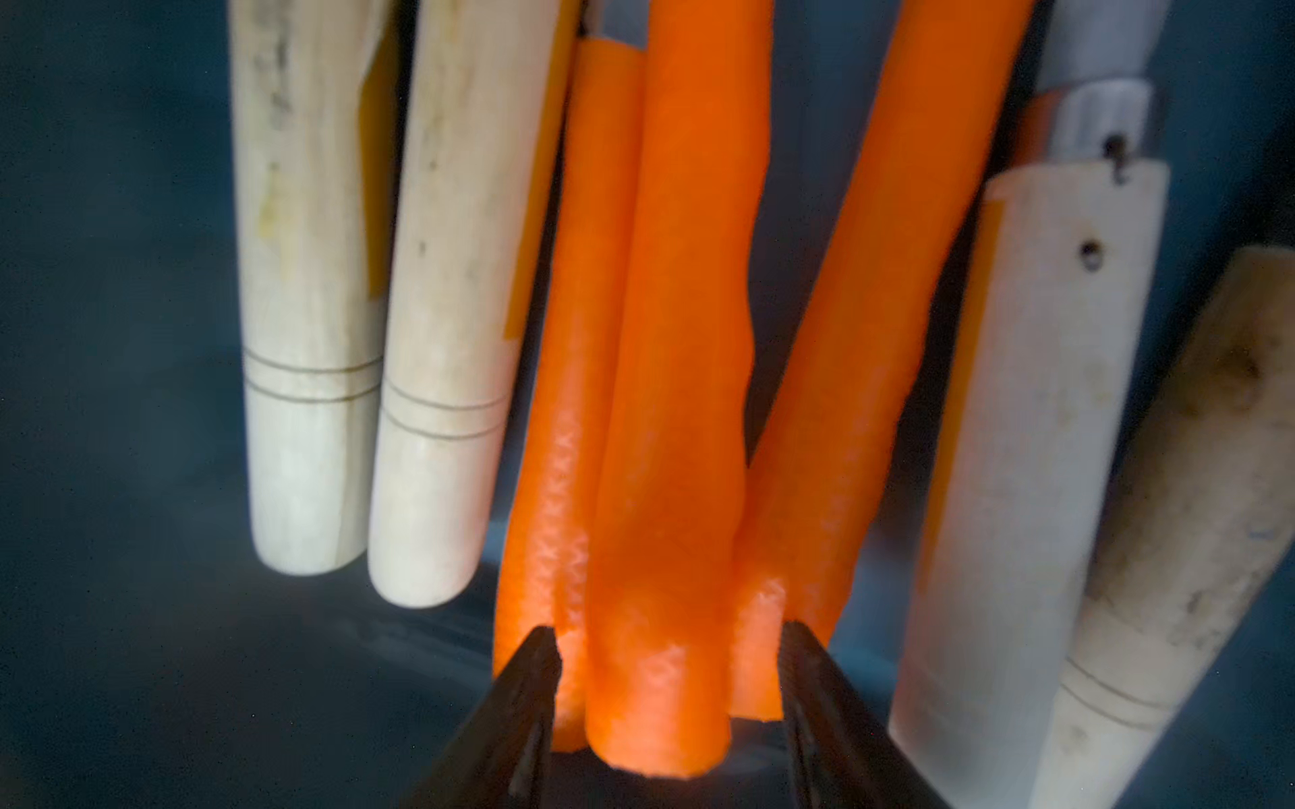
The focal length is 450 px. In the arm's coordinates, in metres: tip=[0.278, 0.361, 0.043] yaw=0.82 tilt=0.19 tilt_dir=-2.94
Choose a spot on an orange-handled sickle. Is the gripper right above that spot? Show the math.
Orange-handled sickle: pixel (847, 352)
Going straight down, the gripper lands at: (656, 657)
Error right in the image ≈ 0.031 m
Error up in the image ≈ 0.060 m
Image right, in the arm's axes = (cos(yaw), sin(yaw)) = (cos(0.82), sin(0.82)) = (0.682, 0.731)
Image up, in the arm's axes = (-sin(yaw), cos(yaw)) = (-0.731, 0.682)
Move = error right × image right + error up × image up = 0.031 × (0.682, 0.731) + 0.060 × (-0.731, 0.682) = (-0.023, 0.064) m
Target = tip + move = (0.278, 0.361) + (-0.023, 0.064) = (0.255, 0.425) m
Distance to move = √((-0.023)² + 0.064²) = 0.068 m
Lined up (within 0.02 m)? 0.068 ≥ 0.02, so no
